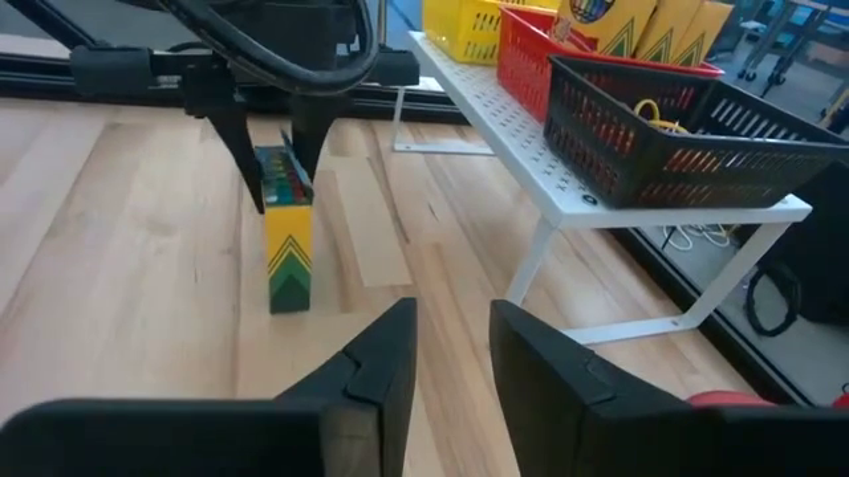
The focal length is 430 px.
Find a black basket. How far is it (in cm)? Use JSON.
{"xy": [752, 151], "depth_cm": 21.9}
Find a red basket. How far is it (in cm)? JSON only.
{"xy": [525, 48], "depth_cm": 32.0}
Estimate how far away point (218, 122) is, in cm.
23.6
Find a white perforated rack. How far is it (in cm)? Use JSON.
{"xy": [573, 210], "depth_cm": 23.4}
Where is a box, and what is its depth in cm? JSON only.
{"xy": [600, 25], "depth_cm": 29.6}
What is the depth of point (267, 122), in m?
0.52
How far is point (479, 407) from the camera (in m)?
0.28
